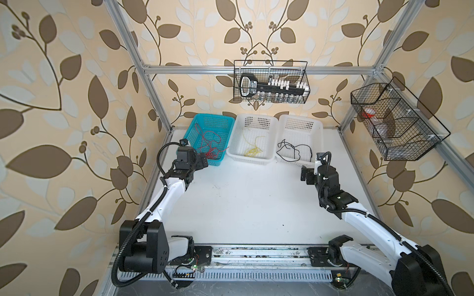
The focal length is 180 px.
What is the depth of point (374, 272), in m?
0.517
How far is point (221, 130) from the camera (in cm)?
120.1
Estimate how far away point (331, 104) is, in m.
1.112
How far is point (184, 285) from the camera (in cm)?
69.1
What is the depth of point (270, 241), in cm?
79.0
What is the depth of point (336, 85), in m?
1.014
